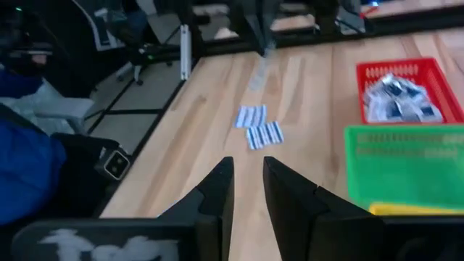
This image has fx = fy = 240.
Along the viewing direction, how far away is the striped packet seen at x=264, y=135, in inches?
17.1
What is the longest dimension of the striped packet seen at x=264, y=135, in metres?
0.063
